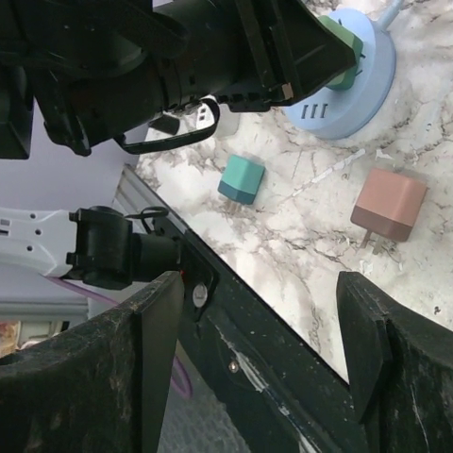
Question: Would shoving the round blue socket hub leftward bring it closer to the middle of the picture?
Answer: yes

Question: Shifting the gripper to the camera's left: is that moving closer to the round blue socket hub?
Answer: no

